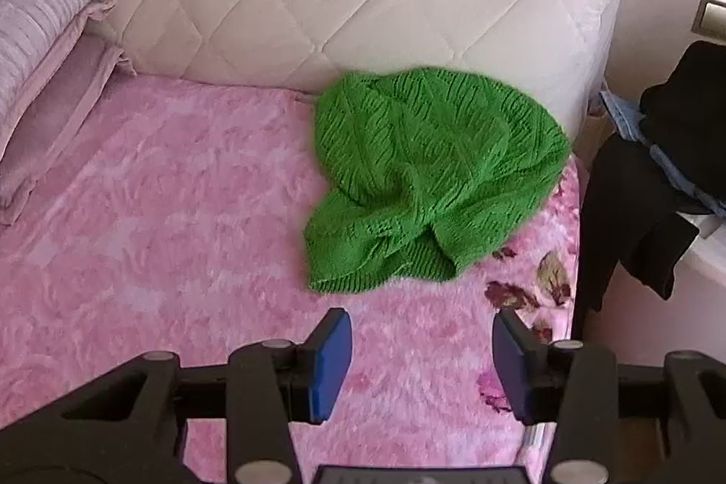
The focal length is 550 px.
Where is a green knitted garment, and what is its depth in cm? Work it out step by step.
Pixel: (434, 161)
Edge pixels: (330, 180), (557, 180)
Size in the image = 557 - 330 = 227 px
True size ≈ 31.4 cm
Depth = focal length × true size / size in the image = 550 × 31.4 / 227 = 76.1 cm
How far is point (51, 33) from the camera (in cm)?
71.5
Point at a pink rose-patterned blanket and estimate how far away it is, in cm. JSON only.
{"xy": [161, 233], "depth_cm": 70.5}
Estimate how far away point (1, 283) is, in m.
0.627
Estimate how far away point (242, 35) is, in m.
0.881
